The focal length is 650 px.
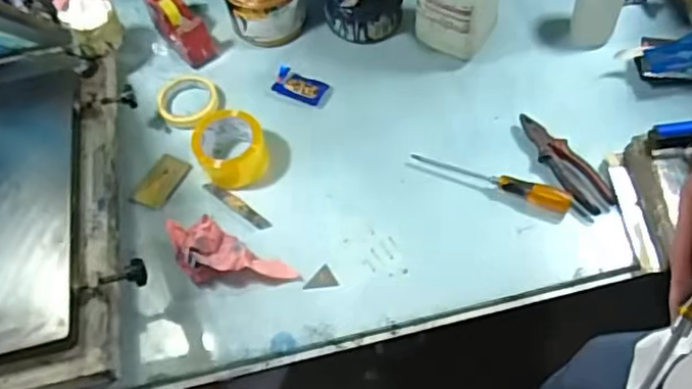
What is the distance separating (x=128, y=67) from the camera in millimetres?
1184

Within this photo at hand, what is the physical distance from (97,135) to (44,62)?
0.161 m

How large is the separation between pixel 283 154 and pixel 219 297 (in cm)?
23.8

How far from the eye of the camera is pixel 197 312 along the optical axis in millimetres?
944

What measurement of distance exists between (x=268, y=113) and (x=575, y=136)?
1.608ft

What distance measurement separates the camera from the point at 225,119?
3.360 feet

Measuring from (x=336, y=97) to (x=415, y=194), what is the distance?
227 mm

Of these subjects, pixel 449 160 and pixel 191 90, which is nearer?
pixel 449 160

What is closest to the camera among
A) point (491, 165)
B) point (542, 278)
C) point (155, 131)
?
point (542, 278)

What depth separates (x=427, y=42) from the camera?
109.6 centimetres

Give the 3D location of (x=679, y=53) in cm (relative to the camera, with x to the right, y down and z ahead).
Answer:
(52.0, -22.0, 97.9)

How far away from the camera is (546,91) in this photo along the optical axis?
103.2cm

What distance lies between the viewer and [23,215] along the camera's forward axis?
3.005 ft

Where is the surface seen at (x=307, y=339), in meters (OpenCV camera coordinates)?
(-0.048, 0.190, 0.867)

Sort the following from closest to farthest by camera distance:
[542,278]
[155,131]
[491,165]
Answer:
[542,278] → [491,165] → [155,131]

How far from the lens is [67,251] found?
0.885 m

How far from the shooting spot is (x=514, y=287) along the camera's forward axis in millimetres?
884

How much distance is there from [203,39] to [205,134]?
18.8 centimetres

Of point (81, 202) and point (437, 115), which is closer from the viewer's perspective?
point (81, 202)

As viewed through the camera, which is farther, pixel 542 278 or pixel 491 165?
pixel 491 165

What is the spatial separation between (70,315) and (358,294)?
14.18 inches

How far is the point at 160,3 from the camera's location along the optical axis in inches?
44.58

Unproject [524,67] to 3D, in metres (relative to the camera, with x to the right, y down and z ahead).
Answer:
(0.290, -0.205, 1.041)
